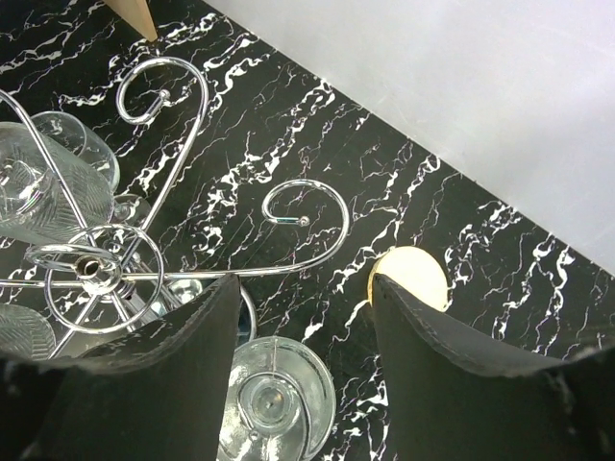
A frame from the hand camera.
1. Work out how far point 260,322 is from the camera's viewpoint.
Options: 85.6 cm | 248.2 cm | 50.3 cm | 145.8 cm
50.3 cm
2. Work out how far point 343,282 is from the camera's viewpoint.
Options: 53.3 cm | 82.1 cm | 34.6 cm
53.3 cm
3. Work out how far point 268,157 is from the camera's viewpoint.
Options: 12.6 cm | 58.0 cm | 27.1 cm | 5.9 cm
58.0 cm
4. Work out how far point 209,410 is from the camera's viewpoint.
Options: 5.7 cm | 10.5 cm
10.5 cm
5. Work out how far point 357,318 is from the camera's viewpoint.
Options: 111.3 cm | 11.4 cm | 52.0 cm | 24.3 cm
52.0 cm
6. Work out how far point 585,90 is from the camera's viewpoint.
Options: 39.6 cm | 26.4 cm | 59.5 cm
39.6 cm
